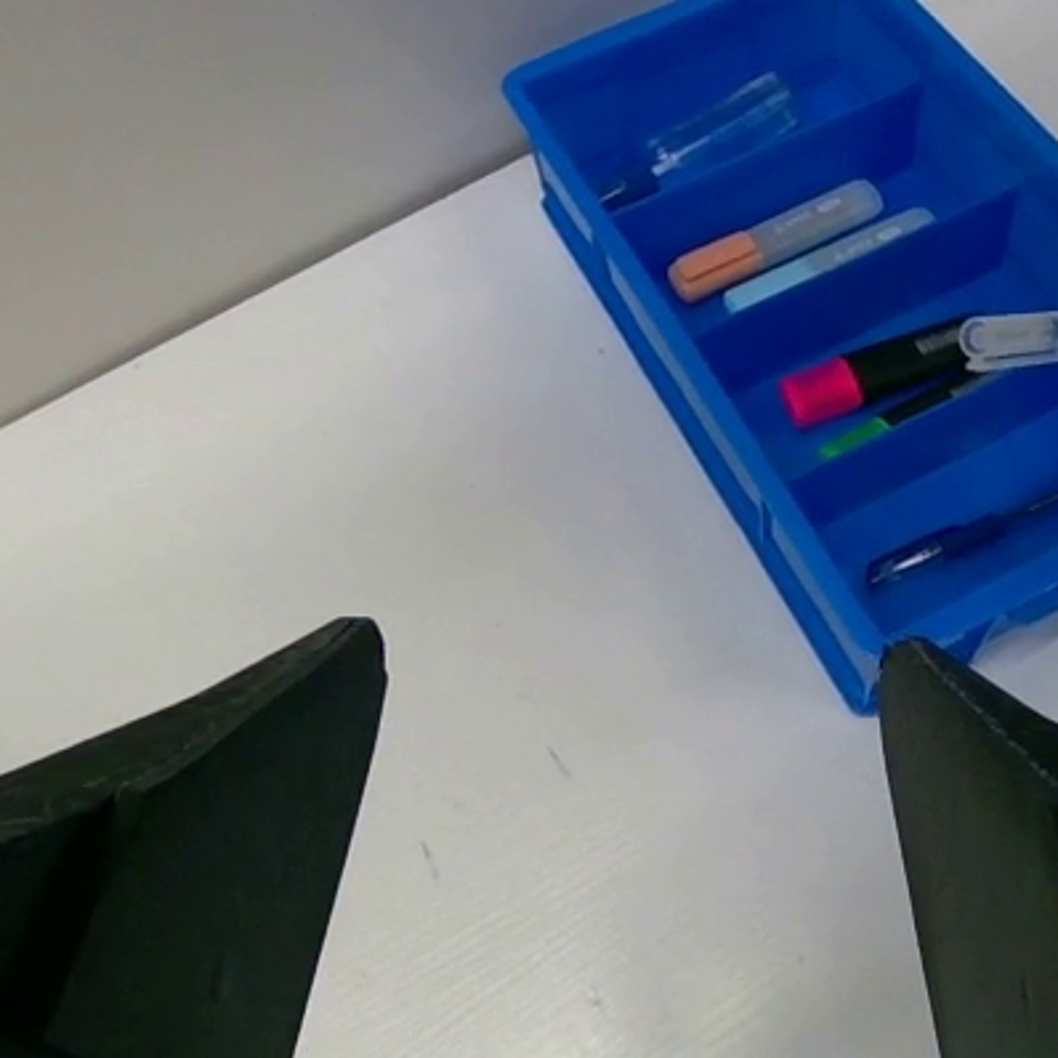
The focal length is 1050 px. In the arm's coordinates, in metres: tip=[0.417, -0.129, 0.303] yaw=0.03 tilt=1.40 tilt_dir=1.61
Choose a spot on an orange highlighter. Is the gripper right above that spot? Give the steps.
Orange highlighter: pixel (735, 259)
Spot straight below the gripper: (723, 946)
Gap right in the picture ~ 0.014 m
Gap up in the picture ~ 0.316 m
Picture right, in the arm's axes = (cos(yaw), sin(yaw)) = (cos(0.03), sin(0.03)) = (1.000, 0.030)
Picture up, in the arm's axes = (-sin(yaw), cos(yaw)) = (-0.030, 1.000)
Move = gap right * picture right + gap up * picture up = 0.014 * (1.000, 0.030) + 0.316 * (-0.030, 1.000) = (0.005, 0.316) m
New position = tip + move = (0.417, -0.129) + (0.005, 0.316) = (0.422, 0.187) m
Length of the move = sqrt(0.005**2 + 0.316**2) = 0.316 m
Lined up (within 0.02 m)? 0.316 >= 0.02, so no
